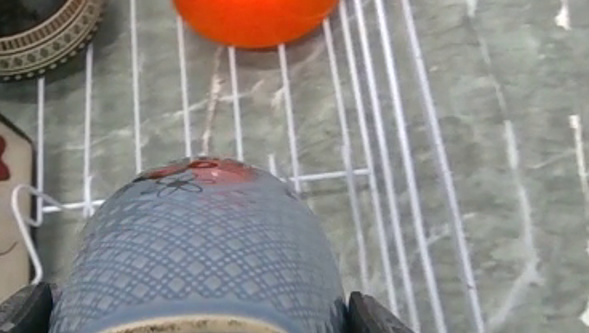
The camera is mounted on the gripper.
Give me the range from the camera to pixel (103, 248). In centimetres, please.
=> 12.3 centimetres
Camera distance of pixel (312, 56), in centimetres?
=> 45.7 centimetres
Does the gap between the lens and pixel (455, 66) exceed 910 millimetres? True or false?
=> false
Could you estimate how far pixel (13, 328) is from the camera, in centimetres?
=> 11.0 centimetres
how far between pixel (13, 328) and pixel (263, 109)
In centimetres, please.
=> 33.7 centimetres
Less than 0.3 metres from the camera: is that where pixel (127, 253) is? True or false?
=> true
